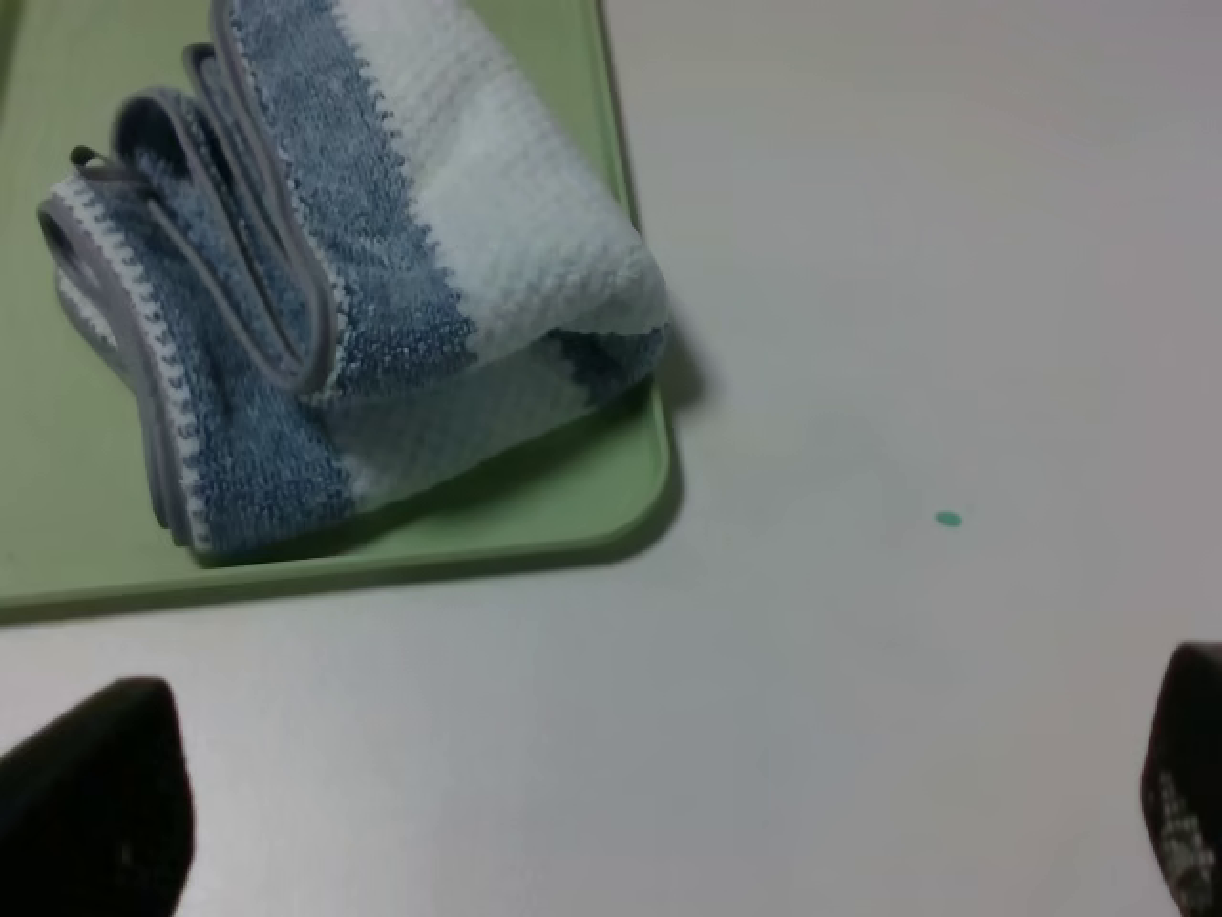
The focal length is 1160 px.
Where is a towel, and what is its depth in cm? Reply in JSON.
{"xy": [363, 287], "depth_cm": 34.4}
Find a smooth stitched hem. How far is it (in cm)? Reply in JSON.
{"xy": [291, 232], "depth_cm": 36.1}
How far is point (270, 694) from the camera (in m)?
0.36
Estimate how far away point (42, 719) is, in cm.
35.9
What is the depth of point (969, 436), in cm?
41.2
